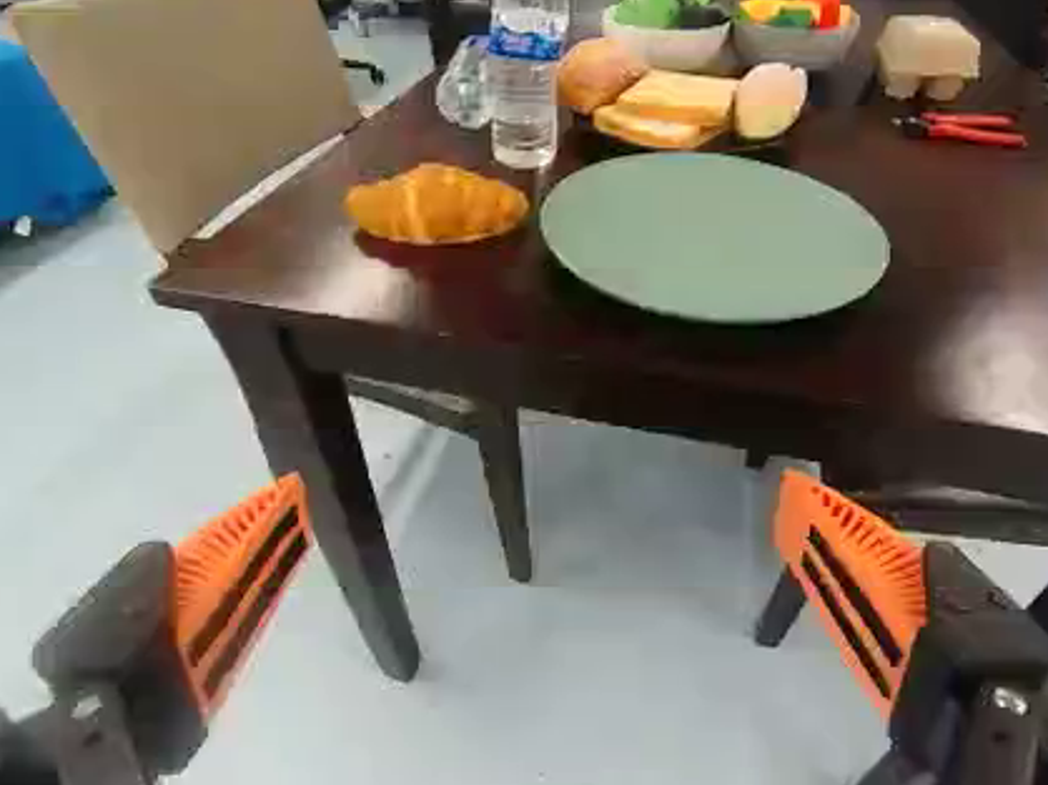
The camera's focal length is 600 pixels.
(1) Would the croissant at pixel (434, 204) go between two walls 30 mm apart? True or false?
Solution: False
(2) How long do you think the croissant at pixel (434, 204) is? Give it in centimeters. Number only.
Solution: 14.5
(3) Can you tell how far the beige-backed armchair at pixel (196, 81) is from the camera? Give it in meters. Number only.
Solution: 0.735
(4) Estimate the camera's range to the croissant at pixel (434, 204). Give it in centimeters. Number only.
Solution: 44.7
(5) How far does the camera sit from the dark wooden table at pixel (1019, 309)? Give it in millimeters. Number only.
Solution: 395
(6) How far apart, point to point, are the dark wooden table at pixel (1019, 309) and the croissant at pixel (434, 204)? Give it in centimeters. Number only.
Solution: 41.0
